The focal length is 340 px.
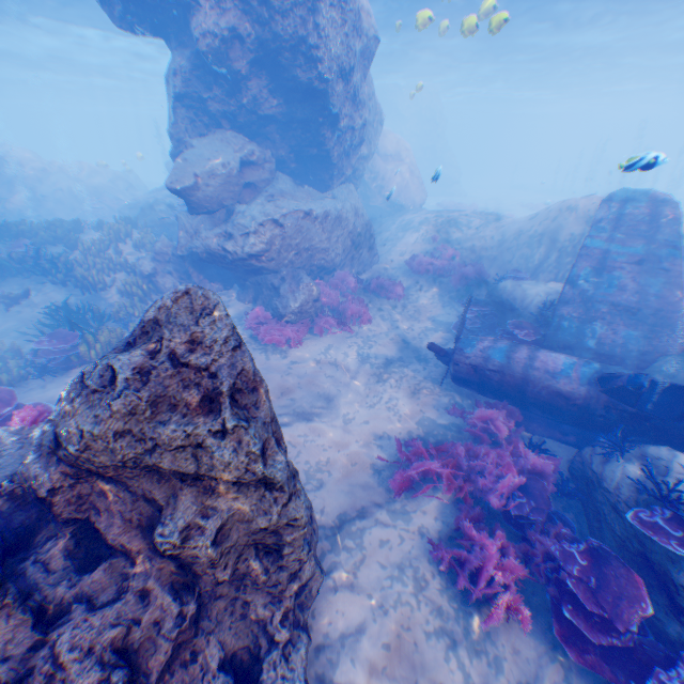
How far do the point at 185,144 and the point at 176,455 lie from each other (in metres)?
11.9

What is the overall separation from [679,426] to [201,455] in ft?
25.7

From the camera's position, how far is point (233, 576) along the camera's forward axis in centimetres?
360

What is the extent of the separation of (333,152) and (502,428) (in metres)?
11.4

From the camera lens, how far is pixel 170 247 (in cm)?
1267

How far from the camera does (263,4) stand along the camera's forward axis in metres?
9.55

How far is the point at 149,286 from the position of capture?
1244 centimetres

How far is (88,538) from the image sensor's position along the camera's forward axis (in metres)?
3.57

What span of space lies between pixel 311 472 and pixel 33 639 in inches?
170

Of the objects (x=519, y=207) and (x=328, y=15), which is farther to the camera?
(x=519, y=207)

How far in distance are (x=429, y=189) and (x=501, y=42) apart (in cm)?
1767

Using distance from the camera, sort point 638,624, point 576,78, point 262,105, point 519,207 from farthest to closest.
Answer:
point 576,78 → point 519,207 → point 262,105 → point 638,624

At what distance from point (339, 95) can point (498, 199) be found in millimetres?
38902

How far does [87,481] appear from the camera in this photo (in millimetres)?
3162

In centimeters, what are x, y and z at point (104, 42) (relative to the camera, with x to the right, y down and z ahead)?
(-1896, -2390, 2727)

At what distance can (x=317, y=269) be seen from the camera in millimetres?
12844

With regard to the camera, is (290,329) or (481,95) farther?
(481,95)

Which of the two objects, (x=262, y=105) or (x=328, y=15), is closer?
(x=328, y=15)

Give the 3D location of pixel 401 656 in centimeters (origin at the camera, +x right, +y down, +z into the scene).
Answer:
(76, 402, 437)

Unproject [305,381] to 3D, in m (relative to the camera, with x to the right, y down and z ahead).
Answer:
(-0.98, 1.04, 9.10)

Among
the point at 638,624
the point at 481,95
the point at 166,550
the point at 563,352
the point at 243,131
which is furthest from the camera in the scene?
the point at 481,95

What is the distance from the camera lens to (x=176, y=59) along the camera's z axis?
11.0 meters

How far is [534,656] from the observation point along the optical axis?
463 centimetres
